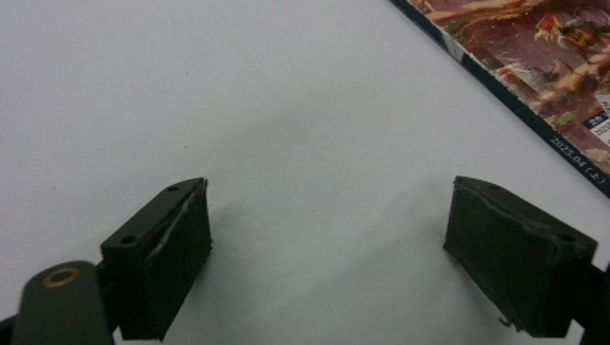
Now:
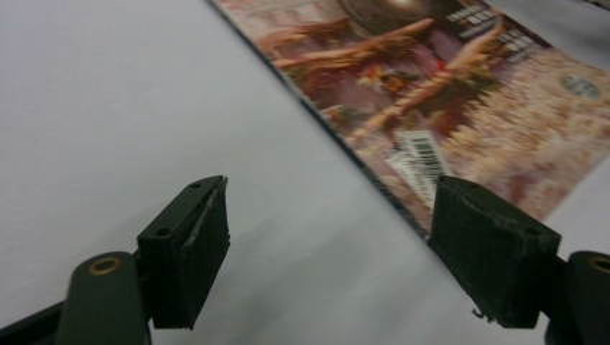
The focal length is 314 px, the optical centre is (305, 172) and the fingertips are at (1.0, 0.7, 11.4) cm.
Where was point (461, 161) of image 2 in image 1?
out of view
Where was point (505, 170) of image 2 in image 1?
out of view
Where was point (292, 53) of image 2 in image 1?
[447, 5]
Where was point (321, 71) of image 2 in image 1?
[486, 23]
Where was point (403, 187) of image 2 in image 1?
out of view
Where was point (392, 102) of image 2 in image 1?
[583, 59]
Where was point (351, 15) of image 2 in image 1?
out of view
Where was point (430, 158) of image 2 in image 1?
out of view
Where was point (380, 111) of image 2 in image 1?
[570, 70]
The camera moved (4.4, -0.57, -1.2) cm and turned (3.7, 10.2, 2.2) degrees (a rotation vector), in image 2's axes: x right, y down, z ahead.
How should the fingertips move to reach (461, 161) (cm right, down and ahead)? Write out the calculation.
Match in image 1: out of view, so can't triangulate
Estimated depth ≈ 14.8 cm
Right of the camera = (x − centre x) × depth ÷ focal length = (461 − 305) × 14.8 ÷ 314 = 7.4 cm
Down from the camera = (y − centre y) × depth ÷ focal length = (161 − 172) × 14.8 ÷ 314 = -0.5 cm
Offset = (right, down, depth) − fingertips = (7.4, -0.5, 14.8) − (1.0, 0.7, 11.4) = (6.4, -1.2, 3.4) cm
Between the fingers? no
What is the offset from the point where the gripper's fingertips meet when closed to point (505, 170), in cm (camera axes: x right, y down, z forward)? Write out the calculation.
Match in image 1: out of view, so can't triangulate
Estimated depth ≈ 15.0 cm
Right of the camera = (x − centre x) × depth ÷ focal length = (505 − 305) × 15.0 ÷ 314 = 9.6 cm
Down from the camera = (y − centre y) × depth ÷ focal length = (170 − 172) × 15.0 ÷ 314 = -0.1 cm
Offset = (right, down, depth) − fingertips = (9.6, -0.1, 15.0) − (1.0, 0.7, 11.4) = (8.6, -0.8, 3.6) cm
Between the fingers? no
